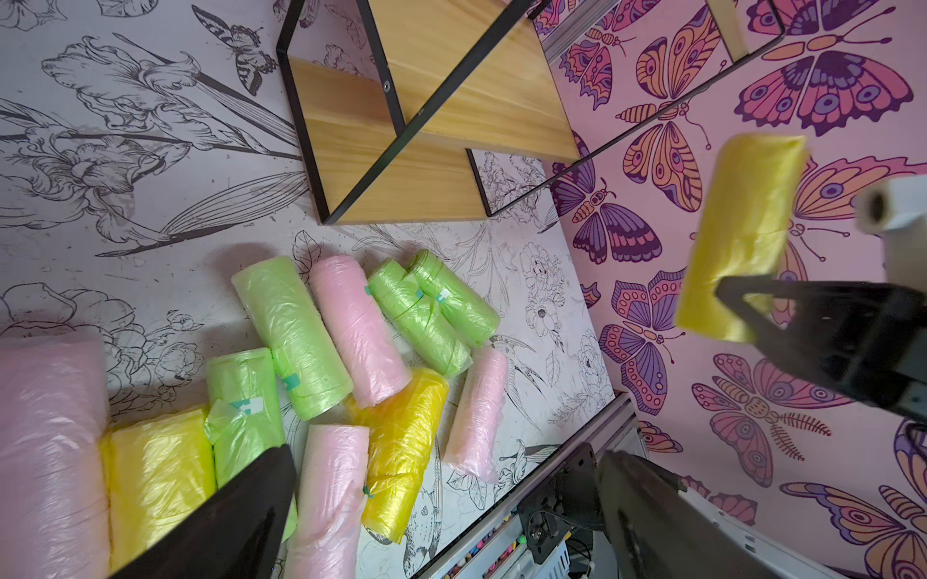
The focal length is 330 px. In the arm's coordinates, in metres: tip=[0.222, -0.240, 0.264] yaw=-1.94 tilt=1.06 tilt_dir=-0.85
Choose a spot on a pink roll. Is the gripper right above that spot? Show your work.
Pink roll: pixel (362, 336)
Going straight down, the gripper lands at: (261, 448)
Error right in the picture ≈ 0.058 m
Error up in the picture ≈ 0.090 m
Picture right, in the arm's axes = (cos(yaw), sin(yaw)) = (cos(-1.94), sin(-1.94)) = (-0.361, -0.933)
Picture up, in the arm's axes = (-sin(yaw), cos(yaw)) = (0.933, -0.361)
Move = error right × picture right + error up × picture up = 0.058 × (-0.361, -0.933) + 0.090 × (0.933, -0.361) = (0.063, -0.087) m
Target = tip + move = (0.222, -0.240) + (0.063, -0.087) = (0.285, -0.327) m
Distance to move = √(0.063² + (-0.087)²) = 0.107 m
Lined up (within 0.02 m)? 0.107 ≥ 0.02, so no
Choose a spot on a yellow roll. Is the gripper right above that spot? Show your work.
Yellow roll: pixel (761, 161)
Going straight down, the gripper lands at: (261, 448)
Error right in the picture ≈ 0.221 m
Error up in the picture ≈ 0.175 m
Picture right, in the arm's axes = (cos(yaw), sin(yaw)) = (cos(-1.94), sin(-1.94)) = (-0.361, -0.933)
Picture up, in the arm's axes = (-sin(yaw), cos(yaw)) = (0.933, -0.361)
Move = error right × picture right + error up × picture up = 0.221 × (-0.361, -0.933) + 0.175 × (0.933, -0.361) = (0.083, -0.269) m
Target = tip + move = (0.222, -0.240) + (0.083, -0.269) = (0.305, -0.509) m
Distance to move = √(0.083² + (-0.269)²) = 0.282 m
Lined up (within 0.02 m)? 0.282 ≥ 0.02, so no
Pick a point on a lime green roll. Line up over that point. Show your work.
Lime green roll: pixel (468, 312)
Going straight down, the gripper lands at: (261, 448)
Error right in the picture ≈ 0.192 m
Error up in the picture ≈ 0.140 m
Picture right, in the arm's axes = (cos(yaw), sin(yaw)) = (cos(-1.94), sin(-1.94)) = (-0.361, -0.933)
Picture up, in the arm's axes = (-sin(yaw), cos(yaw)) = (0.933, -0.361)
Move = error right × picture right + error up × picture up = 0.192 × (-0.361, -0.933) + 0.140 × (0.933, -0.361) = (0.061, -0.230) m
Target = tip + move = (0.222, -0.240) + (0.061, -0.230) = (0.283, -0.470) m
Distance to move = √(0.061² + (-0.230)²) = 0.238 m
Lined up already (within 0.02 m)? 0.238 ≥ 0.02, so no
